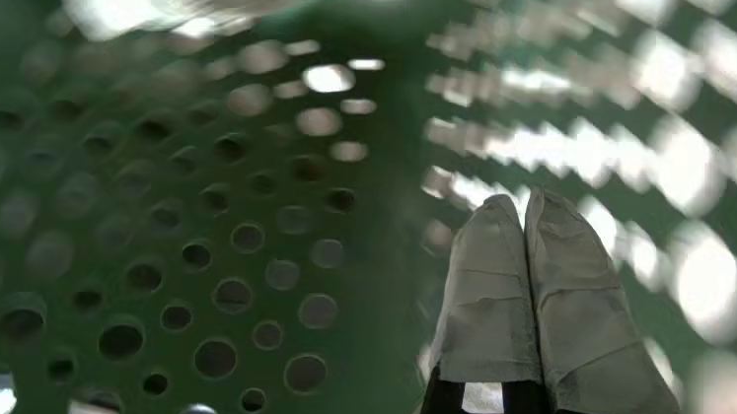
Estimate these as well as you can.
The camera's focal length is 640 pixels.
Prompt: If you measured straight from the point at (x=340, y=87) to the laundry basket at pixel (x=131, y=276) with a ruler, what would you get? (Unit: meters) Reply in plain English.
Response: Going straight from the point at (x=340, y=87) to the laundry basket at pixel (x=131, y=276) covers 0.145 m.

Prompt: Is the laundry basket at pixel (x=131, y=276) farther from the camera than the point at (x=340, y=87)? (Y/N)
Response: N

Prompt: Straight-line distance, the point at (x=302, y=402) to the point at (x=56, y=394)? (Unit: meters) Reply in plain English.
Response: The straight-line distance between the point at (x=302, y=402) and the point at (x=56, y=394) is 0.098 m.

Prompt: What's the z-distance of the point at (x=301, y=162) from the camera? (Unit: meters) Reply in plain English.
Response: Seen from the camera, the point at (x=301, y=162) lies at a depth of 0.340 m.

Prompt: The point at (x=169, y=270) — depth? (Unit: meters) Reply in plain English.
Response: The point at (x=169, y=270) appears at a camera distance of 0.308 m.

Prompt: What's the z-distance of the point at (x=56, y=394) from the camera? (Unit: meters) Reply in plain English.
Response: From where the picture was taken, the point at (x=56, y=394) is about 0.277 m away.

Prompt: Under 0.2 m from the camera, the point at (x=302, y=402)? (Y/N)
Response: N

